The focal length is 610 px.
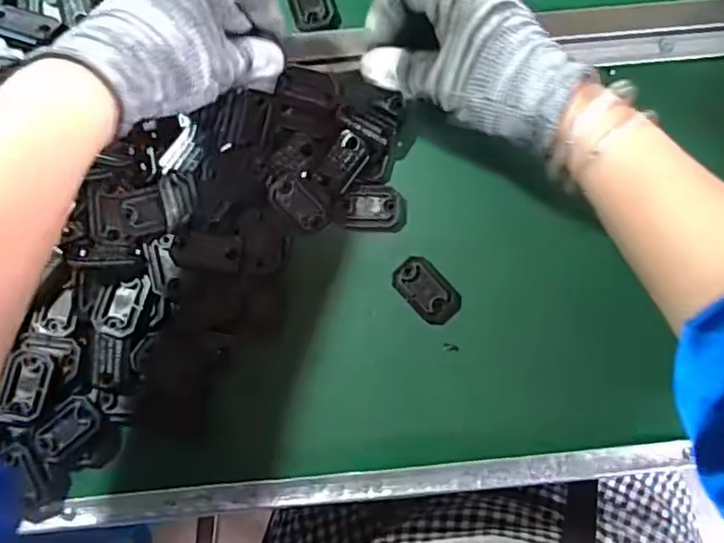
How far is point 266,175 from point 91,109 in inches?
5.05

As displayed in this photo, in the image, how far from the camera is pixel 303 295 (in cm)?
39.8

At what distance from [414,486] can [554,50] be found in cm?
26.4

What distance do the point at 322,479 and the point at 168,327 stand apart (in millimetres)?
135

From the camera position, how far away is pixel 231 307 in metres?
0.393

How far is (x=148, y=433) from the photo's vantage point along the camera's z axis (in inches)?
15.57

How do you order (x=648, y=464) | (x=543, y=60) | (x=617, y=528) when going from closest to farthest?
(x=543, y=60) → (x=648, y=464) → (x=617, y=528)

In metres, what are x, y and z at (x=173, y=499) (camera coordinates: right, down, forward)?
(-0.115, 0.142, 0.386)

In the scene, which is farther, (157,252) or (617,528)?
(617,528)

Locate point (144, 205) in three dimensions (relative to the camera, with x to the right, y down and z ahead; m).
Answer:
(-0.133, -0.040, 0.395)

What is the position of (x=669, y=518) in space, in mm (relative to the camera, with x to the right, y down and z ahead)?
(256, 206, 472)

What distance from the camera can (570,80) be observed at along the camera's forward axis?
289mm

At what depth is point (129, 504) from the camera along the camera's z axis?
387 mm

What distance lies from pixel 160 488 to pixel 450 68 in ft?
1.002

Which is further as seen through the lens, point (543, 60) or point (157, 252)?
point (157, 252)

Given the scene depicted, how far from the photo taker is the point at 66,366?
0.393 metres

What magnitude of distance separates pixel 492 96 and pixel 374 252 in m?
0.134

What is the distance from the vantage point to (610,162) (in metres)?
0.278

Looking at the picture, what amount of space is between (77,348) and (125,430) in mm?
58

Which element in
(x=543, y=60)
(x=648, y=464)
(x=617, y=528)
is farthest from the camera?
(x=617, y=528)

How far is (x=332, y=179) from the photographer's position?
0.399m

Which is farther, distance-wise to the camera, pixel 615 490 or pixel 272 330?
pixel 615 490

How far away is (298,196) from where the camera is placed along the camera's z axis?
398 mm
